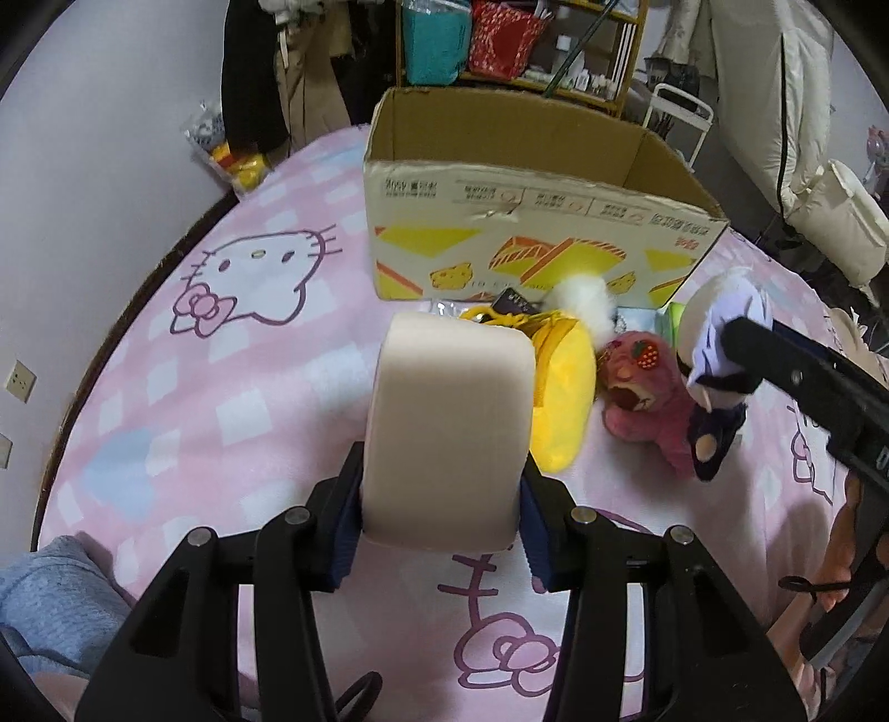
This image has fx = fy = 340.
Which half, top or bottom, does the pink strawberry bear occupy after the frame is given a three-quarter turn anticlockwise? -> Bottom.
If a printed copy of the photo were rotated by 180 degrees twice, where would the white fluffy toy be, left or right? -> Right.
